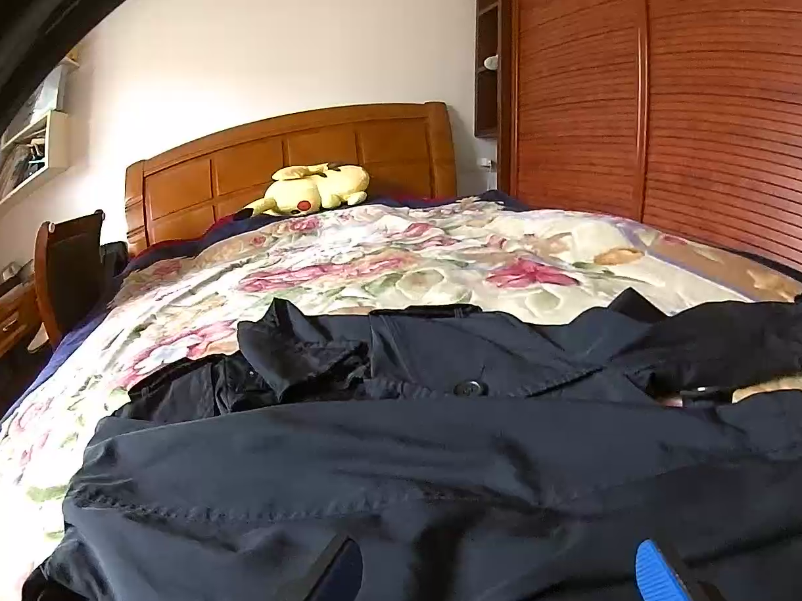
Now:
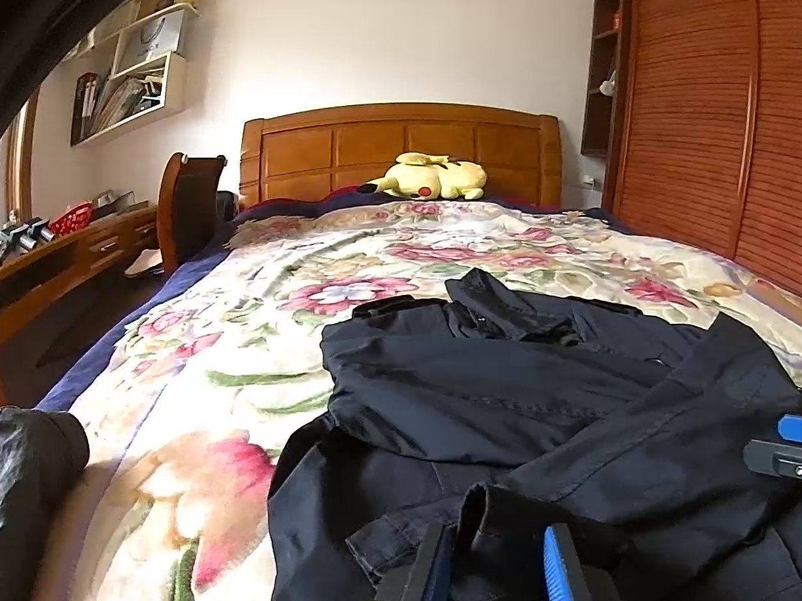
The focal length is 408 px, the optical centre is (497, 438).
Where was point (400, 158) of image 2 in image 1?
[277, 175]
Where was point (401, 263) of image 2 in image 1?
[241, 300]
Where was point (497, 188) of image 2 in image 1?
[385, 188]
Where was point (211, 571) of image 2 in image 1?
out of view
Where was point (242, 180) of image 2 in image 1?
[129, 228]
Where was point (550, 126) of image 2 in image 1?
[438, 112]
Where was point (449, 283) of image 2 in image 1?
[240, 327]
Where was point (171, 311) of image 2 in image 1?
[36, 400]
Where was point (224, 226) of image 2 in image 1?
[111, 283]
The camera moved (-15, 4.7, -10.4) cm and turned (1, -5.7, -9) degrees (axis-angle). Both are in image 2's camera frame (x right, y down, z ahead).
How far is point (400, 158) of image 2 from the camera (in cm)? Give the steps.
Match in image 1: (277, 175)
Lens distortion: too large to triangulate
Depth by eye: about 125.6 cm
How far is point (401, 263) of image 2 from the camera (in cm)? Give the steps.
Match in image 1: (241, 300)
Lens distortion: too large to triangulate
Depth by eye: about 70.8 cm
